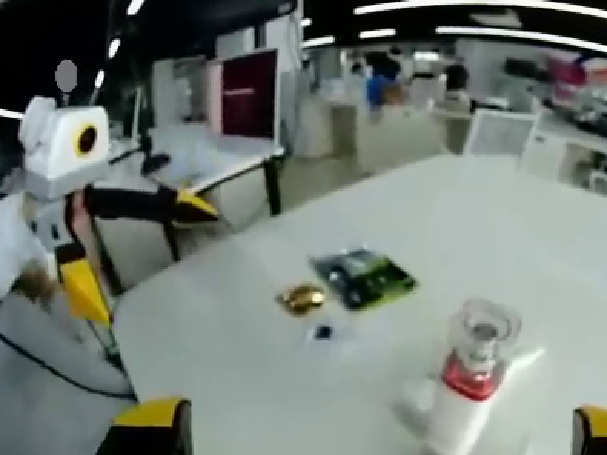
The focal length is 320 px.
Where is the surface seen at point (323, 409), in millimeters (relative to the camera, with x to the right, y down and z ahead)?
(12, 183, 295)

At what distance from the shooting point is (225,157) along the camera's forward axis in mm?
764

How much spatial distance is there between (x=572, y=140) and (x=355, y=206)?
2091mm

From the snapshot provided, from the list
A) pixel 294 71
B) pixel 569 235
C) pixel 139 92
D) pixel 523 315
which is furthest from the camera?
pixel 294 71

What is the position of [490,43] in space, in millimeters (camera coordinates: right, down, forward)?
(2311, -2593, 3364)

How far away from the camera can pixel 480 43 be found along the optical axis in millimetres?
3455

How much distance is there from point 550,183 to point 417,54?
158.49 inches

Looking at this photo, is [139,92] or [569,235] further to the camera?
[139,92]

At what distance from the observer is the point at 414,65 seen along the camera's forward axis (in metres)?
4.047

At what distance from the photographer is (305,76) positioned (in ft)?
12.032

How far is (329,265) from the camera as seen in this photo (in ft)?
1.750

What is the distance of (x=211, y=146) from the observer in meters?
0.888

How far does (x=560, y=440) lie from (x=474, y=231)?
17.85 inches

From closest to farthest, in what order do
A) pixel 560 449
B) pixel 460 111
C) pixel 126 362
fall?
pixel 560 449, pixel 126 362, pixel 460 111

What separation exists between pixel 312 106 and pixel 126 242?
106.41 inches

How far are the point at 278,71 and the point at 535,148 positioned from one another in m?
2.050

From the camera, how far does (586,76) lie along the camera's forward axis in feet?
8.915

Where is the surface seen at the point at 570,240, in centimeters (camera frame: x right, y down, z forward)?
(53.9, 1.5, 50.3)

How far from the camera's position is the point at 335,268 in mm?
523

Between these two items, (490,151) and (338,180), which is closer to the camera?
(490,151)

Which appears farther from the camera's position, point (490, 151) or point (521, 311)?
point (490, 151)

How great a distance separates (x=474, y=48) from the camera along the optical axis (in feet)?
11.592

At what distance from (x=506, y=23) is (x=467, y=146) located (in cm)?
317.2
